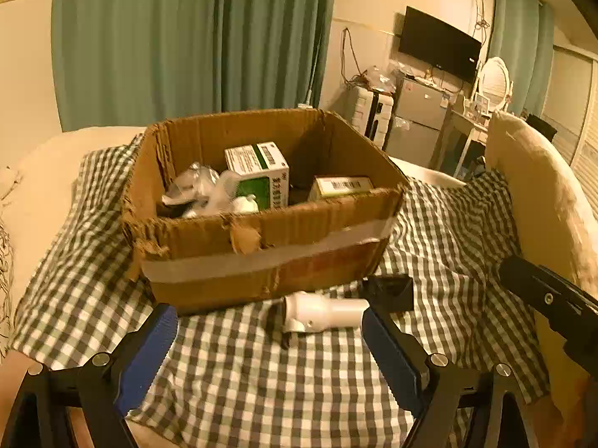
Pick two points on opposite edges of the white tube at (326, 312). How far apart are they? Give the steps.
Real span ≈ 3.4 cm
Endpoints: (326, 329), (327, 297)
Span in the image = √((327 - 326)² + (329 - 297)²) = 32 px
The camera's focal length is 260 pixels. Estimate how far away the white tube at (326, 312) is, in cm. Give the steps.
Distance from the camera = focal length × real span / span in the image = 260 × 3.4 / 32 = 27.6 cm
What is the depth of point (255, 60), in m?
1.765
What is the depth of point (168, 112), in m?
1.315
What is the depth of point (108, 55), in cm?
72.8
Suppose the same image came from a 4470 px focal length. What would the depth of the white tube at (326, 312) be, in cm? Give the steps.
Distance from the camera = focal length × real span / span in the image = 4470 × 3.4 / 32 = 474.9 cm
